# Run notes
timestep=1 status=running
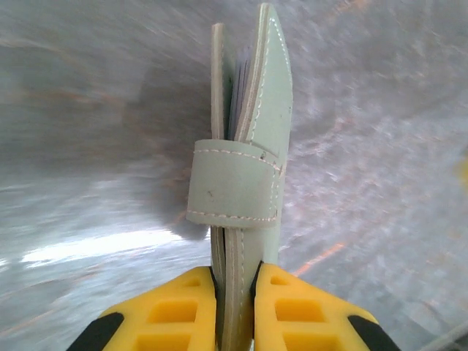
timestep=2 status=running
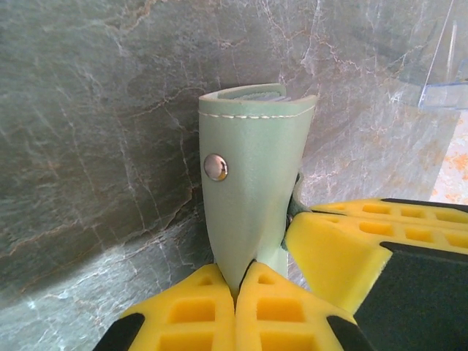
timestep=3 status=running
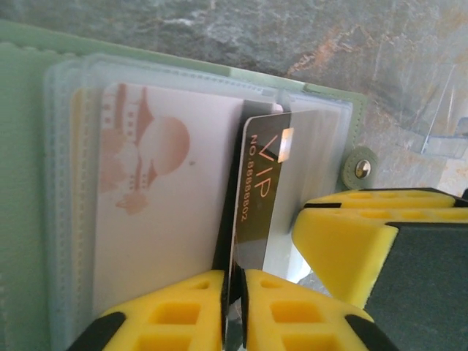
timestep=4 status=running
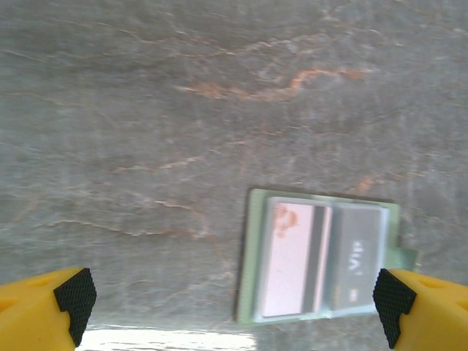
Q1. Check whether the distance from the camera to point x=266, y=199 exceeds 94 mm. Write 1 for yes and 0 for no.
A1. 1

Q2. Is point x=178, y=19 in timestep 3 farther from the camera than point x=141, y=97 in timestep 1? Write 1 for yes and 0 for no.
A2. 0

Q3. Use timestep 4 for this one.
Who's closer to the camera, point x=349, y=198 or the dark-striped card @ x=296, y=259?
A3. The dark-striped card @ x=296, y=259.

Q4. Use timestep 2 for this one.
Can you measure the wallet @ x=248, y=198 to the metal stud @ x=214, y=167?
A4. About 13 mm.

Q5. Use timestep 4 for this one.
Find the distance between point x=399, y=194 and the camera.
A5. About 281 mm.

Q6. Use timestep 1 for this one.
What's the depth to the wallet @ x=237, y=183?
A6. About 75 mm.

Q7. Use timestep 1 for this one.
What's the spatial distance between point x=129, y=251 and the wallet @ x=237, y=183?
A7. About 91 mm.

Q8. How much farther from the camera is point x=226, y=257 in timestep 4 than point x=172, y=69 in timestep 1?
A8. 86 mm.

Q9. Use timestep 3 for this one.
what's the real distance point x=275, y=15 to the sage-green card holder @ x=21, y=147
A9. About 81 mm.

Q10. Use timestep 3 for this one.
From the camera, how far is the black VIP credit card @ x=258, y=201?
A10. About 87 mm.

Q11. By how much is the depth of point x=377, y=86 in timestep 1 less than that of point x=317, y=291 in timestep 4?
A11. 41 mm.

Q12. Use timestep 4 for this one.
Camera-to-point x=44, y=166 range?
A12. About 167 mm.

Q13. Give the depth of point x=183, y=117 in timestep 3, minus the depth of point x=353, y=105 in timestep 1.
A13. -122 mm.

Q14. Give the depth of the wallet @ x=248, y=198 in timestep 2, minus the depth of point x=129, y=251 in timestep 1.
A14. -65 mm.

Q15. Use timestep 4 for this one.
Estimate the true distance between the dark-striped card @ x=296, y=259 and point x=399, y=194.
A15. About 137 mm.

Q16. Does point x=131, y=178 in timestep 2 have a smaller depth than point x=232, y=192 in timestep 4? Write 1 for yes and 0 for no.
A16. 1

